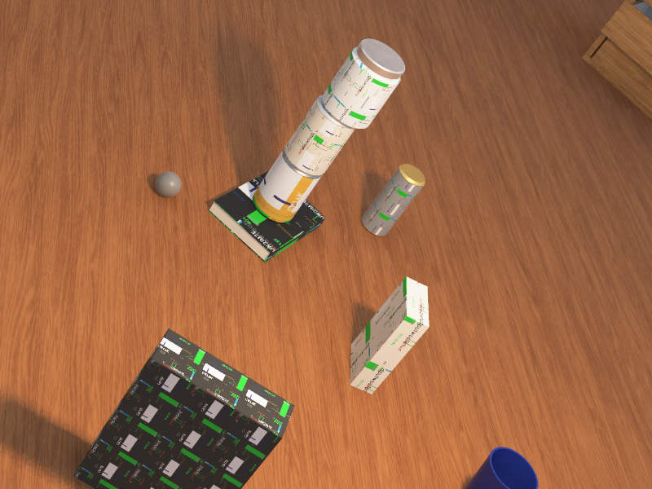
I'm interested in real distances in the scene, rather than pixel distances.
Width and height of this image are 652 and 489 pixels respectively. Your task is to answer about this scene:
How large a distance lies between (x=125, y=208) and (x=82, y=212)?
0.077m

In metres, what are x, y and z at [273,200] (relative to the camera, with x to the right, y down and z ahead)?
(-0.083, -0.069, 1.864)

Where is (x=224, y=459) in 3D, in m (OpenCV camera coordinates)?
(-0.112, 0.237, 1.298)

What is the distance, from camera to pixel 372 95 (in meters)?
1.727

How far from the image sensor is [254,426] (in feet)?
4.143

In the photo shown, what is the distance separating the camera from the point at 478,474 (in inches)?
64.42

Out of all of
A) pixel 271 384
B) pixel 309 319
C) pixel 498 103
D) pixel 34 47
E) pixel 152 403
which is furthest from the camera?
pixel 498 103

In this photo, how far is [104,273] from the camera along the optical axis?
1.636 metres

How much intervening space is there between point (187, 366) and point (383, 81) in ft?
2.056

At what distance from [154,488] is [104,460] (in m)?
0.065

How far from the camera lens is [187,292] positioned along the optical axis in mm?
1698

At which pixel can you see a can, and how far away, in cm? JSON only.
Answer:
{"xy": [393, 200], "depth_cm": 200.9}

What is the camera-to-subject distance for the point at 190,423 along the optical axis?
1.281 metres

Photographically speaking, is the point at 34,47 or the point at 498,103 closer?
the point at 34,47

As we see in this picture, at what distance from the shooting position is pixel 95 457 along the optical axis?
134.2 centimetres

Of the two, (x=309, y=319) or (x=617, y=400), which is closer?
(x=309, y=319)

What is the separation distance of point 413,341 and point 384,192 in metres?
0.409

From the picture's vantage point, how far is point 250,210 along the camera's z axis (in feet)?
6.171
